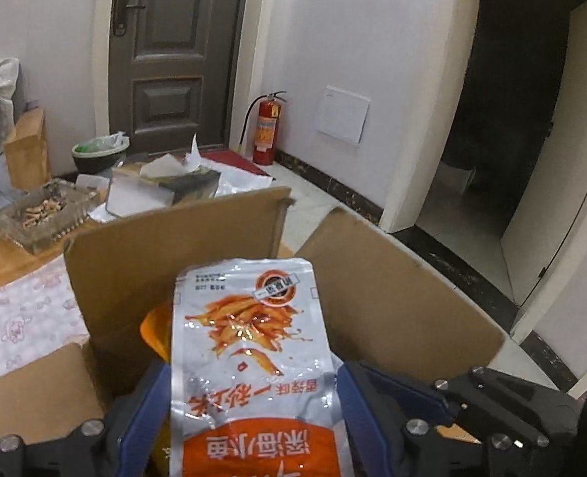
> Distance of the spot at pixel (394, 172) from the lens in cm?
149.1
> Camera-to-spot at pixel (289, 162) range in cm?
203.7
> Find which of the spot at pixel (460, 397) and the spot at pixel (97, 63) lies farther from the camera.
spot at pixel (97, 63)
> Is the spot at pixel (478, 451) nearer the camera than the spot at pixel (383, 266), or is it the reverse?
spot at pixel (478, 451)
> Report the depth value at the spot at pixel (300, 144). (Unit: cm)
191.5
